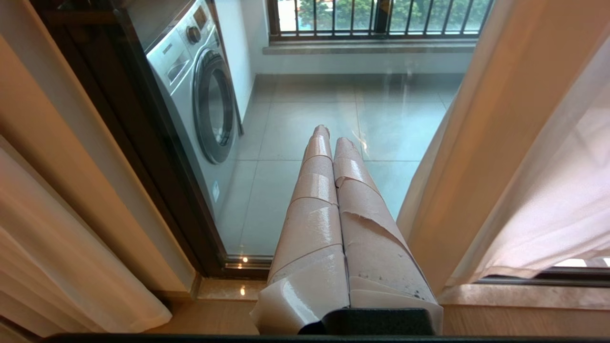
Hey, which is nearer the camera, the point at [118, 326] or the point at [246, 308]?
the point at [118, 326]
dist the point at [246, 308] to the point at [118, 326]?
40.7 cm
